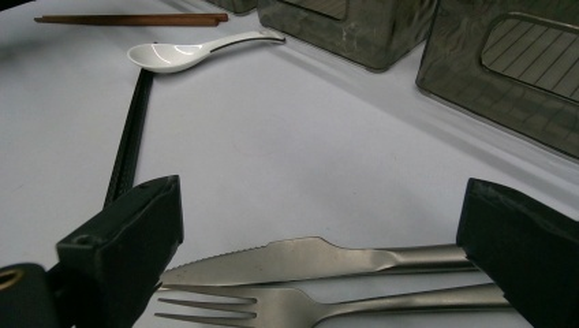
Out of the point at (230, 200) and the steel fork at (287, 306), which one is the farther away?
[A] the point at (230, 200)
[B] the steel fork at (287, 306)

A

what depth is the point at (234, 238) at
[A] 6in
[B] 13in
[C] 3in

A

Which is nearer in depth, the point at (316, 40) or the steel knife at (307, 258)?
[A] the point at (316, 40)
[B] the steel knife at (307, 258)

B

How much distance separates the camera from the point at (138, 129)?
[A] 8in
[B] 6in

A

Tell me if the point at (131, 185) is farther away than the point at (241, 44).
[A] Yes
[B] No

B

